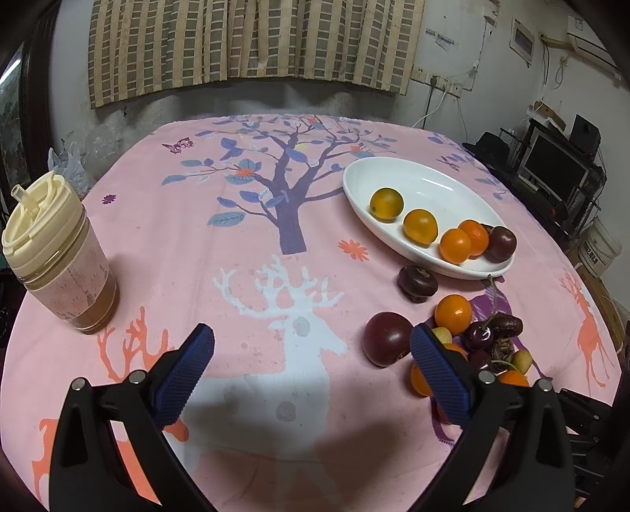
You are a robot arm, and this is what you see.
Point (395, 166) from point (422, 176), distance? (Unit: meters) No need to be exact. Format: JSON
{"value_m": 0.05}
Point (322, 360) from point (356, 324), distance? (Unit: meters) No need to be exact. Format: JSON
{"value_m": 0.04}
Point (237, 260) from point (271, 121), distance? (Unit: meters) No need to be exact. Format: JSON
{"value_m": 0.46}
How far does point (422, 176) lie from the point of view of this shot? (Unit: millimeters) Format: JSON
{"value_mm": 365}
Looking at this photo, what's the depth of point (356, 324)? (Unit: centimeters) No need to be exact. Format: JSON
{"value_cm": 19}
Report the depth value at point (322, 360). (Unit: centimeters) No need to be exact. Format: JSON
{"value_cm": 16}
